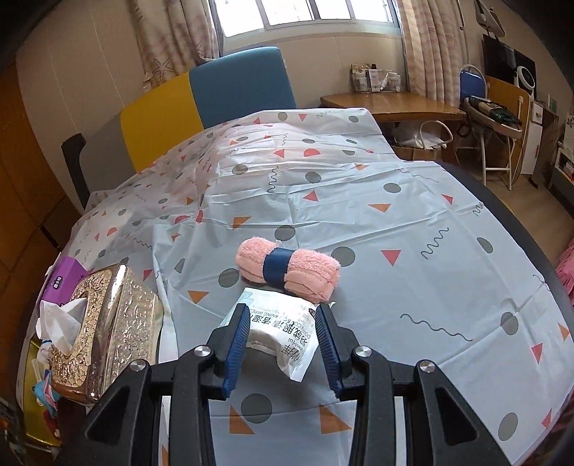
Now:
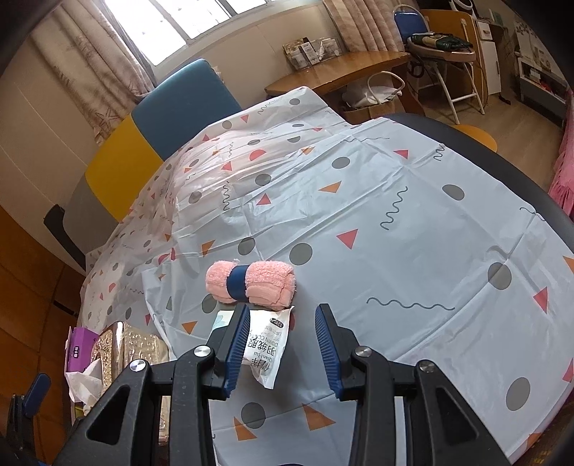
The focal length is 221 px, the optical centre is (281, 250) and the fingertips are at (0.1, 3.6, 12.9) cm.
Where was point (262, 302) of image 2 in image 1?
[300, 290]
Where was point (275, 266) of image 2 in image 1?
[325, 258]
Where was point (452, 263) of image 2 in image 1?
[475, 302]
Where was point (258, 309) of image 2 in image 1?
[293, 296]
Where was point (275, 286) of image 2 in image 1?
[322, 278]
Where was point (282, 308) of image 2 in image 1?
[319, 301]
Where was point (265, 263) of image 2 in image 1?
[314, 252]
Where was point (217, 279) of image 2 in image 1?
[254, 253]
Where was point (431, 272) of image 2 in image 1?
[458, 305]
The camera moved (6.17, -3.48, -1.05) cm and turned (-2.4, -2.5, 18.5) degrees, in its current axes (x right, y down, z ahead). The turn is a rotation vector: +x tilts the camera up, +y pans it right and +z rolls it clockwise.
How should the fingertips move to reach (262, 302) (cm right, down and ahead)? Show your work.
Same point in image 1: (300, 290)
Lens distortion: small
With the camera's turn undone = (300, 290) rotated by (2.4, 2.5, -18.5) degrees = (320, 271)
Shift in x = 320 − 262 = 58 px
Pixels from centre = 320 − 281 = 39 px
Depth = (focal length × move right − pixels from centre × move ahead) / shift = (221 × 6.17 − 39 × (-1.05)) / 58 = (1363.57 − (-40.95)) / 58 = 1404.52 / 58 = 24.2 cm
Right of the camera ≈ -2.2 cm
Down from the camera ≈ 5.8 cm
From the fingertips = (right, down, depth) − fingertips = (-2.2, 5.8, 24.2) − (0.1, 3.6, 12.9) = (-2.3, 2.2, 11.3) cm
Would the fingertips close on that exact spot? no
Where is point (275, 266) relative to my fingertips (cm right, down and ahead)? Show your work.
Same point in image 1: (325, 258)
Lens distortion: small
With the camera's turn undone = (325, 258) rotated by (2.4, 2.5, -18.5) degrees = (334, 233)
Shift in x = 334 − 275 = 59 px
Pixels from centre = 334 − 281 = 53 px
Depth = (focal length × move right − pixels from centre × move ahead) / shift = (221 × 6.17 − 53 × (-1.05)) / 59 = (1363.57 − (-55.65)) / 59 = 1419.22 / 59 = 24.1 cm
Right of the camera = (x − centre x) × depth / focal length = (275 − 281) × 24.1 / 221 = -0.7 cm
Down from the camera = (y − centre y) × depth / focal length = (266 − 250) × 24.1 / 221 = 1.7 cm
From the fingertips = (right, down, depth) − fingertips = (-0.7, 1.7, 24.1) − (0.1, 3.6, 12.9) = (-0.8, -1.9, 11.2) cm
Would the fingertips close on that exact spot? no
